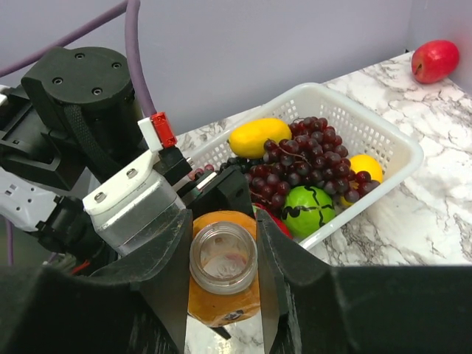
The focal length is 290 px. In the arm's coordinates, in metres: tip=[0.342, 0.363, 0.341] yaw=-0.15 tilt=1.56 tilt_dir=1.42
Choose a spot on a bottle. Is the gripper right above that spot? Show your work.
Bottle: at (223, 293)
Spot straight below the gripper: (226, 217)
Gap right in the picture: about -0.001 m
Gap up in the picture: about -0.038 m
Picture right, in the arm's axes = (cos(yaw), sin(yaw)) = (cos(-0.15), sin(-0.15)) = (0.989, -0.149)
Picture up, in the arm's axes = (-sin(yaw), cos(yaw)) = (0.149, 0.989)
Move = gap right * picture right + gap up * picture up = -0.001 * (0.989, -0.149) + (-0.038) * (0.149, 0.989) = (-0.007, -0.037) m
Goal = tip + move = (0.342, 0.363) + (-0.007, -0.037) = (0.335, 0.326) m
Length of the move = sqrt((-0.007)^2 + (-0.037)^2) = 0.038 m
Lined up (within 0.02 m)? 0.038 >= 0.02, so no
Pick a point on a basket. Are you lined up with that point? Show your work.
Basket: at (367, 134)
Spot straight below the gripper: (226, 217)
Gap right in the picture: about 0.162 m
Gap up in the picture: about 0.262 m
Picture right, in the arm's axes = (cos(yaw), sin(yaw)) = (cos(-0.15), sin(-0.15)) = (0.989, -0.149)
Picture up, in the arm's axes = (-sin(yaw), cos(yaw)) = (0.149, 0.989)
Move = gap right * picture right + gap up * picture up = 0.162 * (0.989, -0.149) + 0.262 * (0.149, 0.989) = (0.199, 0.235) m
Goal = tip + move = (0.342, 0.363) + (0.199, 0.235) = (0.541, 0.598) m
Length of the move = sqrt(0.199^2 + 0.235^2) = 0.308 m
Lined up (within 0.02 m)? 0.308 >= 0.02, so no
